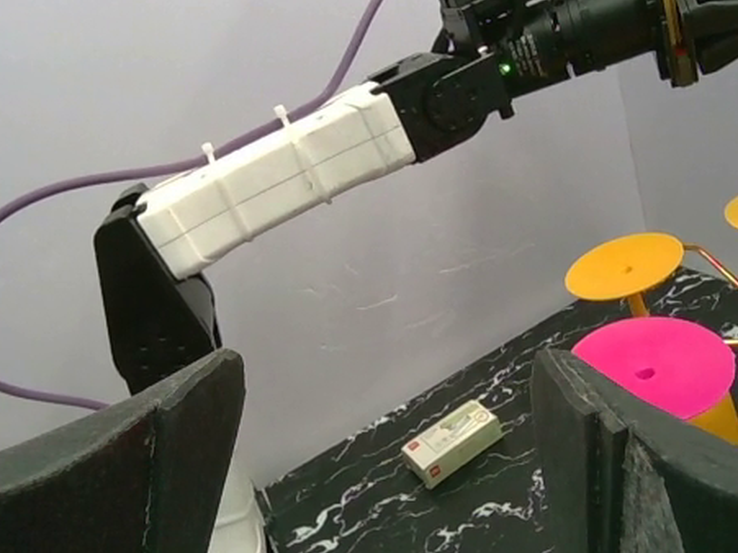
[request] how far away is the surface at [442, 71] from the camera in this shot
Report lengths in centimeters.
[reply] 41.3
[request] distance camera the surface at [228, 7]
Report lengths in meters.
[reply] 0.730
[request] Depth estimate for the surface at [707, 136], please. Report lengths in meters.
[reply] 0.846
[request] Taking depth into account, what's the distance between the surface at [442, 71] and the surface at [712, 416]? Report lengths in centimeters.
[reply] 26.4
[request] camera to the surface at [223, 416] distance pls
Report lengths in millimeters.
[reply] 134
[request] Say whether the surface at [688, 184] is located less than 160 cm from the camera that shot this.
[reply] Yes.
